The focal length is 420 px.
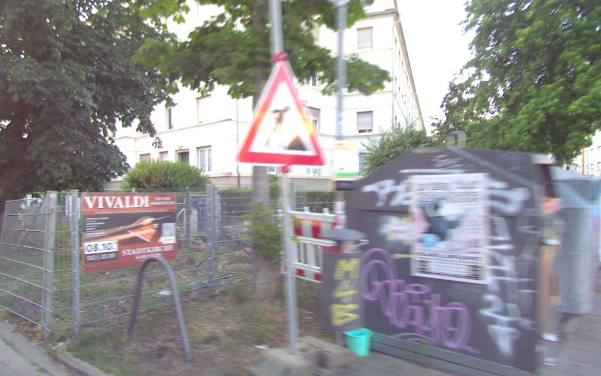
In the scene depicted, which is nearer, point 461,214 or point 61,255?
point 461,214

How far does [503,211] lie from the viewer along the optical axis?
10.3ft

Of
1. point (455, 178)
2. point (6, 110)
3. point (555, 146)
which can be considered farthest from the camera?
point (555, 146)

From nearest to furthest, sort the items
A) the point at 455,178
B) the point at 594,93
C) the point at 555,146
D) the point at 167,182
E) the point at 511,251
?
the point at 511,251
the point at 455,178
the point at 594,93
the point at 555,146
the point at 167,182

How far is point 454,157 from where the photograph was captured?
3327 millimetres

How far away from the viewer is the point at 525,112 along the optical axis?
1614 centimetres

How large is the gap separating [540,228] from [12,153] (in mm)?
10776

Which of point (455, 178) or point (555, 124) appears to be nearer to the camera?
point (455, 178)

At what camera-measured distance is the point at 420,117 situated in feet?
233

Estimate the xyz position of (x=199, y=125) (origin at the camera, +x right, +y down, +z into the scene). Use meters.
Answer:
(-6.31, -3.75, 25.78)

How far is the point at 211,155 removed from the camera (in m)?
24.7

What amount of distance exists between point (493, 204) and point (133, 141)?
1211 inches

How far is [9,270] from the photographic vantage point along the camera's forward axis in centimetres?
767

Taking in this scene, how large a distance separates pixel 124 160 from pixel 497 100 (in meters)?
15.3

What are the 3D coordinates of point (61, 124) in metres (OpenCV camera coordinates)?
(-4.77, -1.24, 8.15)

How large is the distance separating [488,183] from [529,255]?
562 mm

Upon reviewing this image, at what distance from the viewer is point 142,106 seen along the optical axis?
32.0 ft

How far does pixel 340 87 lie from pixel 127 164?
792 centimetres

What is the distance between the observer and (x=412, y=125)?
2127 inches

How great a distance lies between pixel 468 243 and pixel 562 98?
15717mm

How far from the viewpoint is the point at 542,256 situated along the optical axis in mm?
3010

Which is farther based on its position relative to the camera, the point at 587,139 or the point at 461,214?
the point at 587,139

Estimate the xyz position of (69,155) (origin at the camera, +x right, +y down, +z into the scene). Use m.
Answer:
(-4.50, -0.61, 7.94)
